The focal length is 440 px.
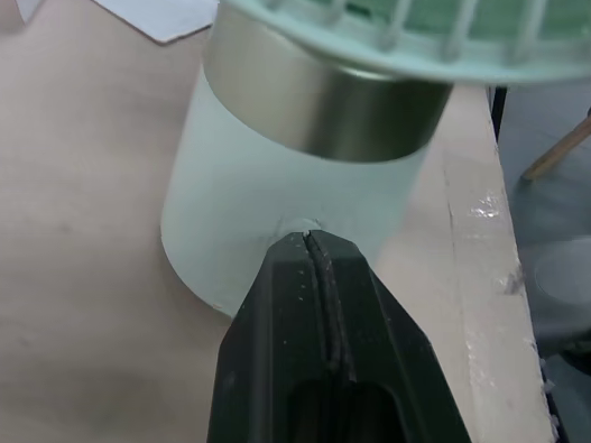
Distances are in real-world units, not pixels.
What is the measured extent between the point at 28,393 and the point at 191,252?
57 mm

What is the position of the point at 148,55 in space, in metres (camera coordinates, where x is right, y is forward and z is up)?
(-0.075, 0.223, 0.085)

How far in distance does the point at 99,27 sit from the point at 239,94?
0.182 meters

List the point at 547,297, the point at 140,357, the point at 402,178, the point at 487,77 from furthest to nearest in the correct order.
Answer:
the point at 547,297
the point at 140,357
the point at 402,178
the point at 487,77

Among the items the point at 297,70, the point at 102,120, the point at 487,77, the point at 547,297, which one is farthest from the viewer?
the point at 547,297

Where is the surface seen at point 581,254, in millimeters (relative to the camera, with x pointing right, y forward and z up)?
(221, 344, -25)

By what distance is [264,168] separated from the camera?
9.8 cm

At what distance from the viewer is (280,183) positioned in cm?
9.8

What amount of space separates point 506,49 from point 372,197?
0.046m

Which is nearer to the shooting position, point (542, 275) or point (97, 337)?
point (97, 337)

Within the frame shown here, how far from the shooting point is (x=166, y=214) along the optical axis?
131 mm

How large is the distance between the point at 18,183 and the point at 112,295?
0.059 m

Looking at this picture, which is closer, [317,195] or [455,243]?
[317,195]

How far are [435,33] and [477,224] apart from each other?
149 mm

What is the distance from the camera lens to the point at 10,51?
7.97 inches

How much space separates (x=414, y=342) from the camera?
0.214 ft

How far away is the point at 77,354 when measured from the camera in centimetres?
12.5

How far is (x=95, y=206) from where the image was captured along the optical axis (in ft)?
0.517

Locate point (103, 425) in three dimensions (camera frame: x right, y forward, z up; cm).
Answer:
(-5.1, 11.5, -5.4)

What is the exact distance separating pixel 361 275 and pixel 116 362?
8.6 cm

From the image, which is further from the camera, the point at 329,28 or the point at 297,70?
the point at 297,70

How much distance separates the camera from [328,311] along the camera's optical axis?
68mm

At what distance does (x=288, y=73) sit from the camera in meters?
0.086
